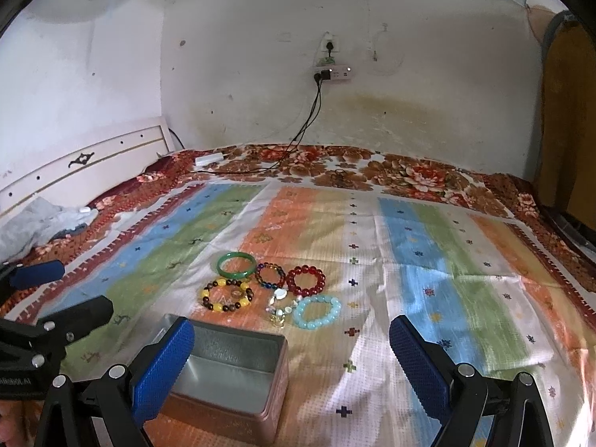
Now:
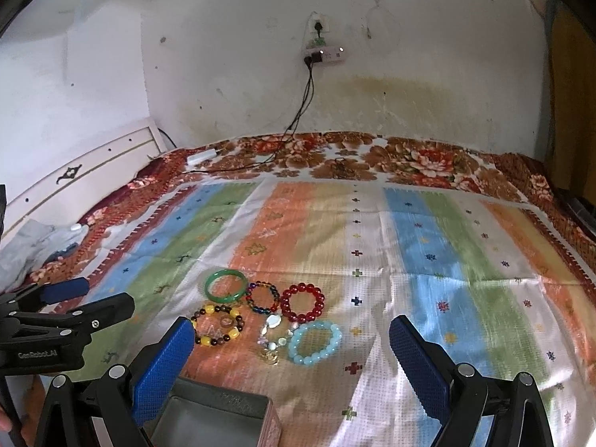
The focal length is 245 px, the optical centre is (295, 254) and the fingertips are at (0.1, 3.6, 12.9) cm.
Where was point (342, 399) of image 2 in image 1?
[342, 355]
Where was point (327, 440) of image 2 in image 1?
[331, 389]
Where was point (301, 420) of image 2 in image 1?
[306, 373]
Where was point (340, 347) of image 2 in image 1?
[339, 316]
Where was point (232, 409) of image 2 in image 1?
[245, 364]
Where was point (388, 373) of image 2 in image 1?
[382, 337]
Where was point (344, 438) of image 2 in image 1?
[346, 389]
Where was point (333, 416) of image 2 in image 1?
[335, 368]
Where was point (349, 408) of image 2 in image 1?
[349, 362]
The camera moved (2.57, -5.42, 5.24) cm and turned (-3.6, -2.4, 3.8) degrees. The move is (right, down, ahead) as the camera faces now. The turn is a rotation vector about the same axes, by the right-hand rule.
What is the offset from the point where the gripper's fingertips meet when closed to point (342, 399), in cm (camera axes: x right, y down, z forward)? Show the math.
In image 1: (342, 355)
Lens distortion: too large to triangulate
Depth by eye ~ 22.3 cm
Right of the camera ~ 4.9 cm
Down from the camera ~ 15.4 cm
From the fingertips = (right, down, depth) - fingertips = (4.9, 15.4, 22.3) - (0.1, 3.6, 12.9) = (4.8, 11.8, 9.4) cm
Between the fingers? no
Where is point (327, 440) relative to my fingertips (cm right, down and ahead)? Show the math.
In image 1: (331, 389)
Lens distortion: too large to triangulate
Depth by eye ~ 18.6 cm
Right of the camera ~ 3.1 cm
Down from the camera ~ 18.2 cm
From the fingertips = (right, down, depth) - fingertips = (3.1, 18.2, 18.6) - (0.1, 3.6, 12.9) = (3.0, 14.6, 5.7) cm
Between the fingers? no
